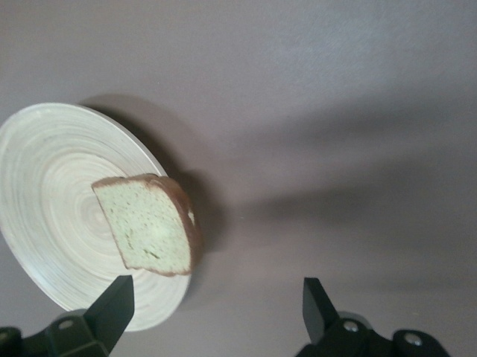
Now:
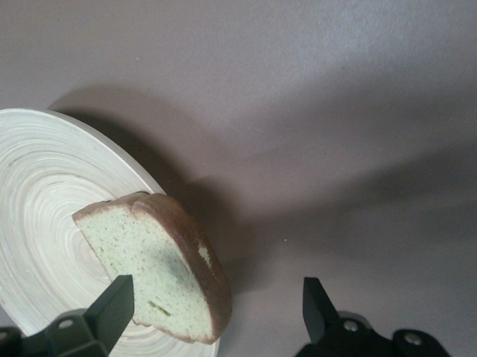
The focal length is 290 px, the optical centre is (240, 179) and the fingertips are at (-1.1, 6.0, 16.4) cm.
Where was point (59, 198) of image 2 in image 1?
[78, 170]
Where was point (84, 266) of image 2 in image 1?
[88, 224]
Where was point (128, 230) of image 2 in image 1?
[141, 198]
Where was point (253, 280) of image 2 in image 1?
[217, 243]
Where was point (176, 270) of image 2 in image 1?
[171, 225]
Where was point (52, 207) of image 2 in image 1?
[70, 176]
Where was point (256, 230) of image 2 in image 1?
[224, 210]
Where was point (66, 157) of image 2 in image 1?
[95, 141]
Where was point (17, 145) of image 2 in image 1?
[56, 127]
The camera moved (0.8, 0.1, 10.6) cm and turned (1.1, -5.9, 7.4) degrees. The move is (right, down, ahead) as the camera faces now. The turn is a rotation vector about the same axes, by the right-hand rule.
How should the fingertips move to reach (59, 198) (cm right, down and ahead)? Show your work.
Match in image 1: (78, 170)
Lens distortion: small
With the camera's turn undone = (78, 170) rotated by (-1.1, 5.9, -7.4) degrees = (116, 194)
Parallax in x = 116 - 59 = 57 px
Pixels from centre = 116 - 240 = -124 px
Depth = (focal length × move right - pixels from centre × move ahead) / parallax = (290 × 0.8 - (-124) × 10.6) / 57 = (232 - (-1314.4)) / 57 = 1546.4 / 57 = 27.1 cm
Right of the camera ≈ -17.2 cm
Down from the camera ≈ 1.8 cm
Offset = (right, down, depth) - fingertips = (-17.2, 1.8, 27.1) - (-1.1, 6.0, 16.4) = (-16.1, -4.2, 10.7) cm
Between the fingers? no
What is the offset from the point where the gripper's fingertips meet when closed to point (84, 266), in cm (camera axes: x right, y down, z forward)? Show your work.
Match in image 1: (88, 224)
Lens distortion: small
With the camera's turn undone = (88, 224) rotated by (-1.1, 5.9, -7.4) degrees = (131, 244)
Parallax in x = 131 - 84 = 47 px
Pixels from centre = 131 - 240 = -109 px
Depth = (focal length × move right - pixels from centre × move ahead) / parallax = (290 × 0.8 - (-109) × 10.6) / 47 = (232 - (-1155.4)) / 47 = 1387.4 / 47 = 29.5 cm
Right of the camera ≈ -16.0 cm
Down from the camera ≈ 9.0 cm
Offset = (right, down, depth) - fingertips = (-16.0, 9.0, 29.5) - (-1.1, 6.0, 16.4) = (-14.9, 3.0, 13.1) cm
Between the fingers? no
